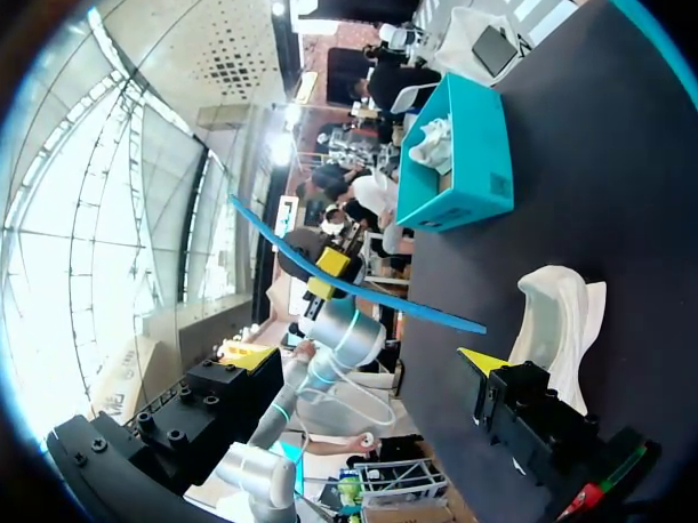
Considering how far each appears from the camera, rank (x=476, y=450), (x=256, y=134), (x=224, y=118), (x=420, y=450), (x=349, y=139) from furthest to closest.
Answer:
(x=256, y=134) → (x=224, y=118) → (x=349, y=139) → (x=420, y=450) → (x=476, y=450)

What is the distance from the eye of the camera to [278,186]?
6764 millimetres

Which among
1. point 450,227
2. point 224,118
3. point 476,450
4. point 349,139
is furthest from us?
point 224,118

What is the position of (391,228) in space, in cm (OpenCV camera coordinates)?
(41.9, -32.6, 235.8)

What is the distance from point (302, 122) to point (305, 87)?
3.418 feet

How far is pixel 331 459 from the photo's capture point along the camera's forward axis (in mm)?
1979

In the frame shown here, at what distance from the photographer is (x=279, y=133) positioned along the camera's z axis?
5.856m

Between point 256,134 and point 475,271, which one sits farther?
point 256,134

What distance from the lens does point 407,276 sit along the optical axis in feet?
9.089

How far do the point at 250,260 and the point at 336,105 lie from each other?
205.34 inches

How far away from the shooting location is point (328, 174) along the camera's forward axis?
244.9cm

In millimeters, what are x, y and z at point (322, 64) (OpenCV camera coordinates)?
(-829, -5225, 4784)

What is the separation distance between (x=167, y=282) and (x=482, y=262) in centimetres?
602.9

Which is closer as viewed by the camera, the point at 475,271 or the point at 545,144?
the point at 545,144

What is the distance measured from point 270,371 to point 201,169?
6866mm

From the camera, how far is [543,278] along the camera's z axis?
19.6 cm

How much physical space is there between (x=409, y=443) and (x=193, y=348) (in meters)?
5.259

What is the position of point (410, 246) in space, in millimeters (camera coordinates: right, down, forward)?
(655, -166, 2502)

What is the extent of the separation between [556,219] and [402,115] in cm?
512.1

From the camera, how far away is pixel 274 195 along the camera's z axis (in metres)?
6.859

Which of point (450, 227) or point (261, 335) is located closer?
point (450, 227)

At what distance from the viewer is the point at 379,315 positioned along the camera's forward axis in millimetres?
2575

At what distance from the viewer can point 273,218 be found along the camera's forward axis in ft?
22.857
